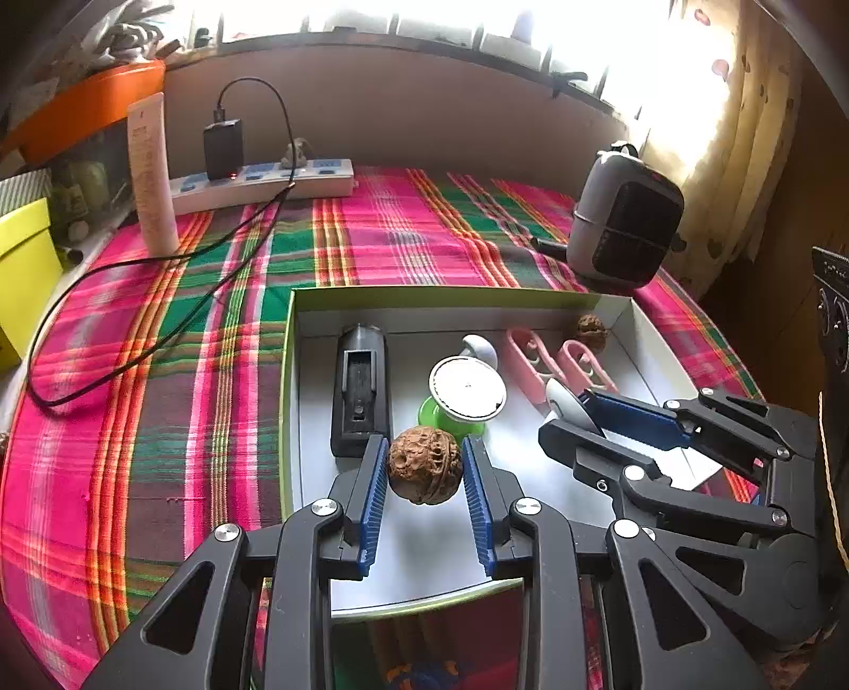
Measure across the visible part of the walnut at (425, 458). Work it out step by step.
True size ~ 3.0 cm
Edges: (425, 424), (425, 505)
Size in the image = 505 - 424 = 81 px
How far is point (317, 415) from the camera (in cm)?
14.9
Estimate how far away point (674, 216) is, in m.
0.227
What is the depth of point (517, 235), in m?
0.325
